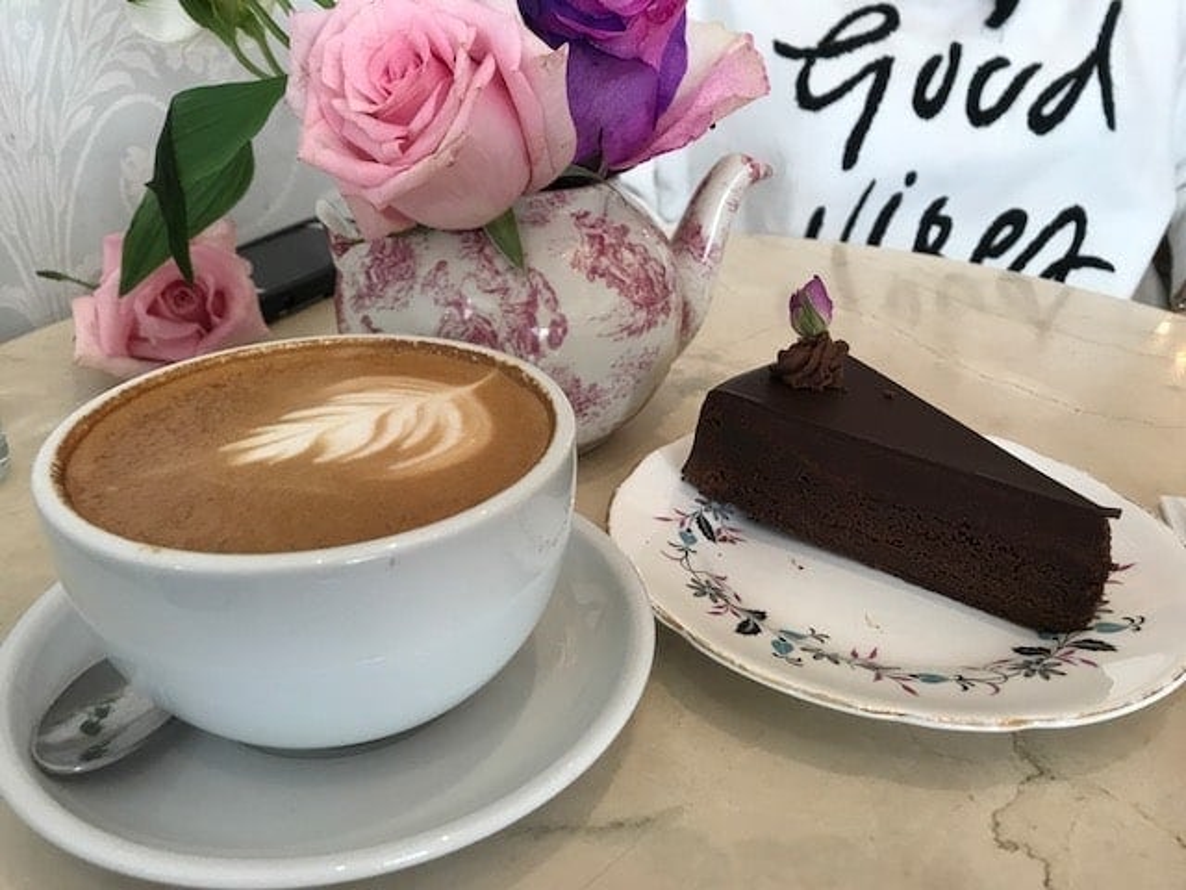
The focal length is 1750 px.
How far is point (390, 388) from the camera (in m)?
0.41
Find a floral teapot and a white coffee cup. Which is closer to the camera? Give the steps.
Floral teapot: pixel (562, 288), depth ≈ 48.4 cm
White coffee cup: pixel (321, 605), depth ≈ 34.9 cm
Comparison: 34.9 < 48.4
Closer: white coffee cup
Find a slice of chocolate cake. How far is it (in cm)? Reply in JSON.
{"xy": [899, 486], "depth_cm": 49.3}
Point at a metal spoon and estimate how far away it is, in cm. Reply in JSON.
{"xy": [95, 724], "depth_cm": 38.6}
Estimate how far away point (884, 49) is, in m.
0.87
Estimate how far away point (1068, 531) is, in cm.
46.9
